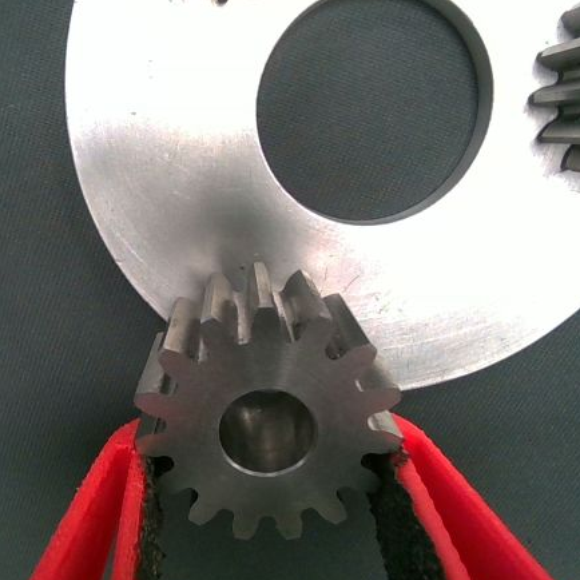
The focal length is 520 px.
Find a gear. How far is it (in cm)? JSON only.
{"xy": [251, 368], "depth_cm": 7.7}
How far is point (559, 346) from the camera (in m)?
0.128
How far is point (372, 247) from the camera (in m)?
0.121
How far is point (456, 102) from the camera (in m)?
0.114
